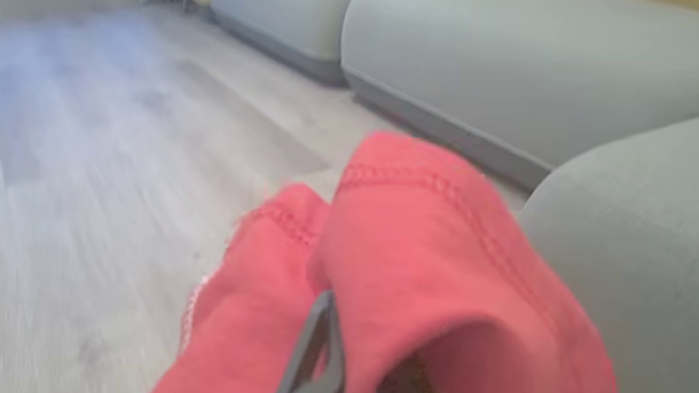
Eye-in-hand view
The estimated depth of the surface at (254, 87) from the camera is 1.99 m.
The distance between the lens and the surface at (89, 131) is 1.66 m.
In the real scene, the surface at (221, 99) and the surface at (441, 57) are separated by 0.81 m, point to point.
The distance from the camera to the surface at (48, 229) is 1.18 m.
